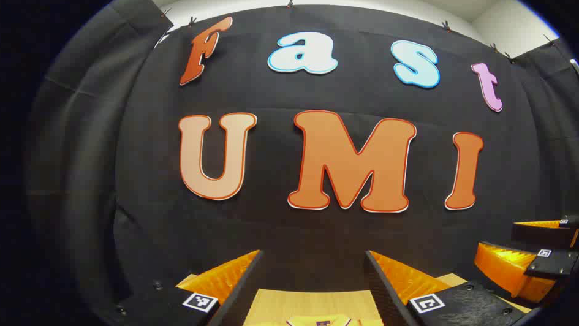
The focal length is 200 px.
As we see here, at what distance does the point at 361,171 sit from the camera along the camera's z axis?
0.542 metres

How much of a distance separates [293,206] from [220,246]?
1.018ft

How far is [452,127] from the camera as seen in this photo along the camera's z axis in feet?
1.701

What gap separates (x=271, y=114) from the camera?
1.923 feet

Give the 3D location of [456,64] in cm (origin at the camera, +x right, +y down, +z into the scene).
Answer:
(72.6, -52.9, 52.4)

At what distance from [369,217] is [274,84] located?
56.5cm

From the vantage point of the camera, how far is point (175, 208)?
1.986ft

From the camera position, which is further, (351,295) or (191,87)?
(191,87)

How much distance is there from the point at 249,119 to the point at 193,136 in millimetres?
211

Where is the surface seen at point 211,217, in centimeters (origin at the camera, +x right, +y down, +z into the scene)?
(-26.3, 19.9, 59.3)

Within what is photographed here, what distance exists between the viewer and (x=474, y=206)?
0.490 m

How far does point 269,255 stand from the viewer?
57.4 cm

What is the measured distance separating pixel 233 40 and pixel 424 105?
780mm

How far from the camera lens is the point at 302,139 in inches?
22.55

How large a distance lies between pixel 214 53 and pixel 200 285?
0.826 meters

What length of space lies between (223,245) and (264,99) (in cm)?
56.0

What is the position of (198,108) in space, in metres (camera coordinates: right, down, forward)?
(-0.322, -0.214, 0.613)

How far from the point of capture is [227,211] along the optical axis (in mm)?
588

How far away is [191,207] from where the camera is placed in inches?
23.67
